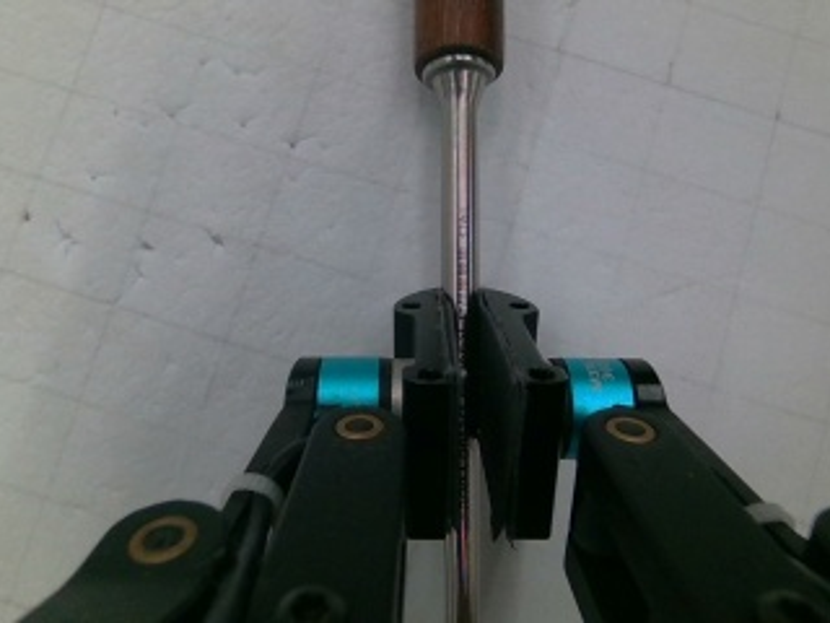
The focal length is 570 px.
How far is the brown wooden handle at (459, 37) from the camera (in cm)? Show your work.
Real span ≈ 1.4 cm
Edges: (416, 37), (501, 37)
Span in pixels = 501 − 416 = 85 px
Depth = focal length × real span ÷ span in pixels = 570 × 1.4 ÷ 85 = 9.4 cm
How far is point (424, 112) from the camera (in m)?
0.117
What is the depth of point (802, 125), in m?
0.117
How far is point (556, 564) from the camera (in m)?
0.107
